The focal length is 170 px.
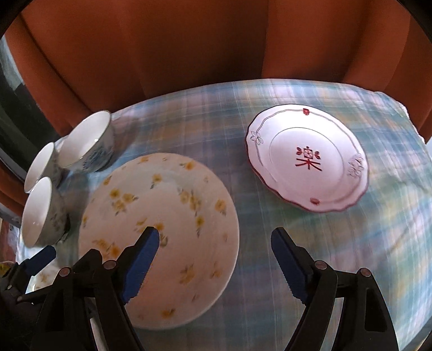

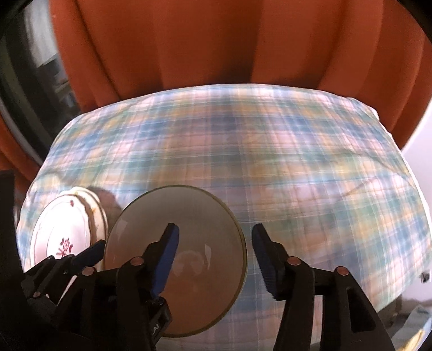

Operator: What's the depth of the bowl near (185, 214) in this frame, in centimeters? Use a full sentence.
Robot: In this image, the depth of the bowl near (185, 214) is roughly 14.4 cm.
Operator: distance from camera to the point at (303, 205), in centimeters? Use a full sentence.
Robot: The camera is separated from the point at (303, 205) by 23.7 cm.
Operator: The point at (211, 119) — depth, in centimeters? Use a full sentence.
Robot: The distance between the lens and the point at (211, 119) is 36.5 cm.
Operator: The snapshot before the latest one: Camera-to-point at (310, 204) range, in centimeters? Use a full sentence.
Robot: The distance from the camera to the point at (310, 204) is 15.2 cm.
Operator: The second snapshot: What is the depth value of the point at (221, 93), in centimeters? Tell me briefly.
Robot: The scene depth at the point at (221, 93) is 43.0 cm.
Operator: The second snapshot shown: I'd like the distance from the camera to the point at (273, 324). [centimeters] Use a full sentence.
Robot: The image puts the point at (273, 324) at a depth of 14.2 cm.
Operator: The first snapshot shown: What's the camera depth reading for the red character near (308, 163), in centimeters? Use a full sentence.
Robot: Relative to the camera, the red character near (308, 163) sits at a depth of 20.5 cm.
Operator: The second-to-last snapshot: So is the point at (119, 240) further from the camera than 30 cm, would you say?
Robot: No.
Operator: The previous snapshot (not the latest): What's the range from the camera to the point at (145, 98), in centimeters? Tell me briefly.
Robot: The point at (145, 98) sits 35.1 cm from the camera.
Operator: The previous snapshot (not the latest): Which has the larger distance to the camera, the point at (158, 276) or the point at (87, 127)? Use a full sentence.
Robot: Between the point at (158, 276) and the point at (87, 127), the greater distance from the camera belongs to the point at (87, 127).
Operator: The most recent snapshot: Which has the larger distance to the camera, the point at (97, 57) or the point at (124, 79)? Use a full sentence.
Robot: Of the point at (97, 57) and the point at (124, 79), the one farther from the camera is the point at (124, 79).
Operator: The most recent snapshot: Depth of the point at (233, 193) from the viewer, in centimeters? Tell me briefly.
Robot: The scene depth at the point at (233, 193) is 25.6 cm.
